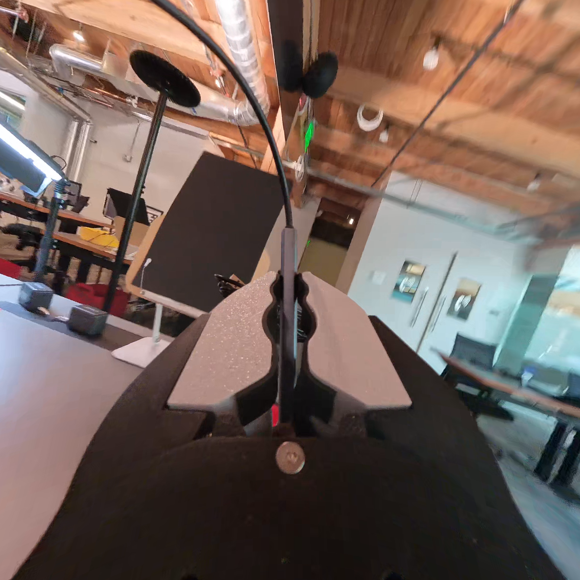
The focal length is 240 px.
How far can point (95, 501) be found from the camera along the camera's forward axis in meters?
0.047

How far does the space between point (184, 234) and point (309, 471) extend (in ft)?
2.279

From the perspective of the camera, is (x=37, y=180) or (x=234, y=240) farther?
(x=37, y=180)

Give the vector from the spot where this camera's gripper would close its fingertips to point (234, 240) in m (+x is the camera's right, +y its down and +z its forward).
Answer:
(-0.147, -0.125, 0.506)

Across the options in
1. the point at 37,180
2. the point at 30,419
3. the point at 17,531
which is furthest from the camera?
the point at 37,180

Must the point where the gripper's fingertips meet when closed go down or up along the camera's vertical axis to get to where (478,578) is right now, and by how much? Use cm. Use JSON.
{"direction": "down", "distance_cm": 5.1}

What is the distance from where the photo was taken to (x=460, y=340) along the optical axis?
2.663 meters

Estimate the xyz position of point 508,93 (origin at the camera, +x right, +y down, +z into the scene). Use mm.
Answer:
(2215, -1994, 2466)

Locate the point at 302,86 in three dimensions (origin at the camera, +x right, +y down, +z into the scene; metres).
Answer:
(0.130, -2.152, 2.578)

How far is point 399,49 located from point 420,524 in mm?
3549

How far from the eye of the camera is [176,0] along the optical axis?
8.569 ft

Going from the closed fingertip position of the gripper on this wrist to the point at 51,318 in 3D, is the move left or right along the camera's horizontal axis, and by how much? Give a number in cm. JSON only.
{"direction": "left", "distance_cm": 63.8}

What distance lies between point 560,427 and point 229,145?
5881 mm

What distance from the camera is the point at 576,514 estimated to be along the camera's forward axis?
5.976 ft

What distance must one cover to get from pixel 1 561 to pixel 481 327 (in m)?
6.047

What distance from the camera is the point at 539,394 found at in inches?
76.19

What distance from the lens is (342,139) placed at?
3.998 m

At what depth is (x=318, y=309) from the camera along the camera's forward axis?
3.87 inches

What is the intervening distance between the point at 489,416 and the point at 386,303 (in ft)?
9.077

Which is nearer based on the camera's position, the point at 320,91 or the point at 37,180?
the point at 37,180

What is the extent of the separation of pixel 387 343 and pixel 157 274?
0.664 meters

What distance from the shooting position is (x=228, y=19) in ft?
5.884

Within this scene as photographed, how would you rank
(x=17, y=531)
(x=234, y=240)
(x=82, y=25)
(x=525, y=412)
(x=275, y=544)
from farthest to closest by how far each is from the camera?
1. (x=525, y=412)
2. (x=82, y=25)
3. (x=234, y=240)
4. (x=17, y=531)
5. (x=275, y=544)

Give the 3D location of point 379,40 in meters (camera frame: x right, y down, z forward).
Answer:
(0.885, -2.453, 2.396)

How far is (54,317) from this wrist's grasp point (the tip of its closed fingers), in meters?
0.825

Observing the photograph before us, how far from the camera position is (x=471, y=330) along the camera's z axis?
186.82 inches

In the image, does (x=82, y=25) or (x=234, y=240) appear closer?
(x=234, y=240)
